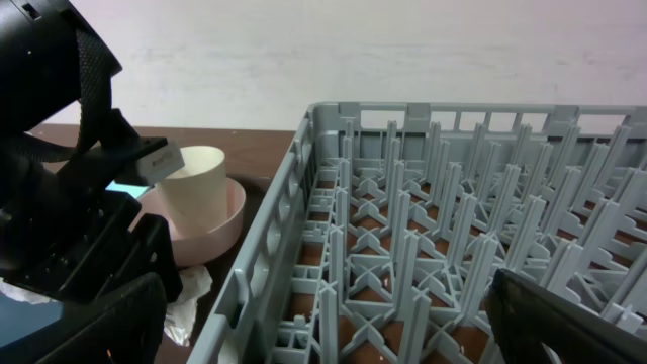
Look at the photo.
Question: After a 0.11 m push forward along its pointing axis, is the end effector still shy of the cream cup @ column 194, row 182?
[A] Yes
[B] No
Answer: [A]

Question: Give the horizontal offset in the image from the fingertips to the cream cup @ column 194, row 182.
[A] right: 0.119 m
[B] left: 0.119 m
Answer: [B]

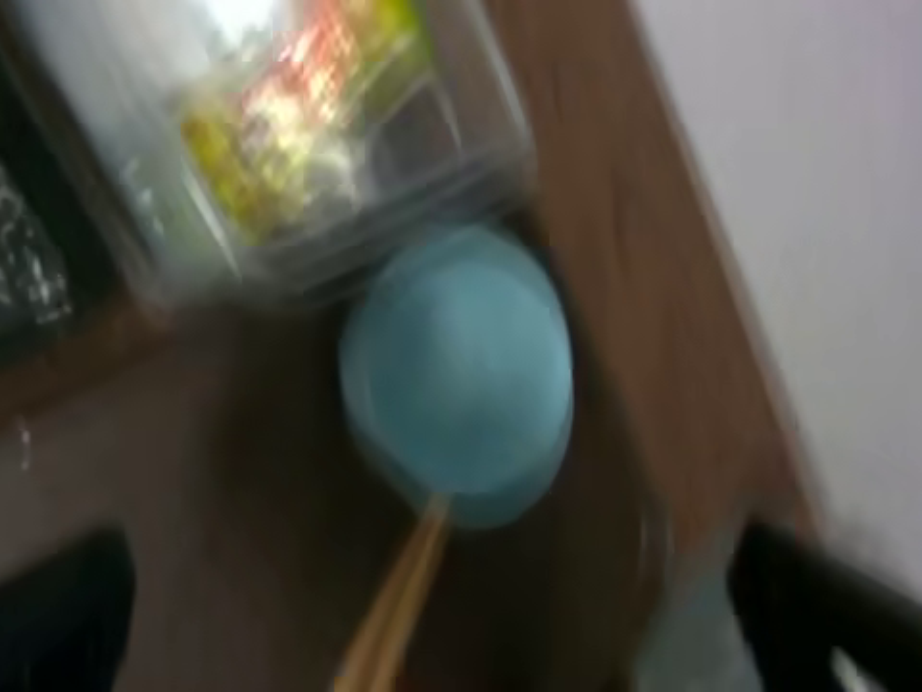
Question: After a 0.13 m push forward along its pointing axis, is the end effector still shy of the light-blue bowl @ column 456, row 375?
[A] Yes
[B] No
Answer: [A]

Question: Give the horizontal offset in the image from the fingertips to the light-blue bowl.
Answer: Right: 0.015 m.

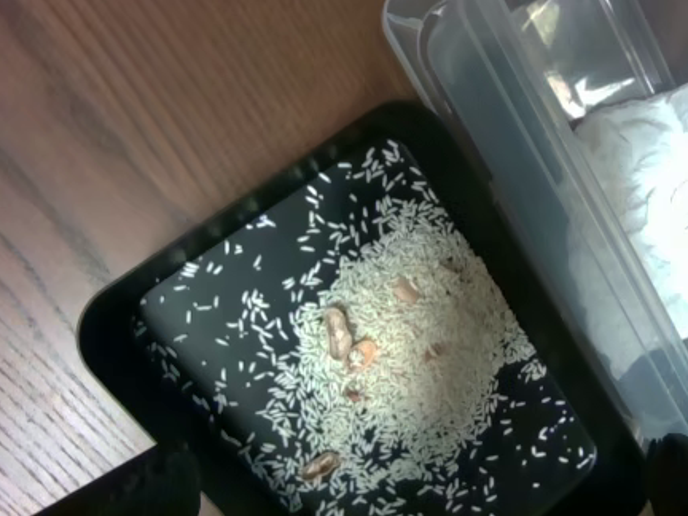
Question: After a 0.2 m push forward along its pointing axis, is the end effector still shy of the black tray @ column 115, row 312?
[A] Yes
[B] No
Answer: [B]

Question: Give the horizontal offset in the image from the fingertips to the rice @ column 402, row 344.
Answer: Left: 0.009 m.

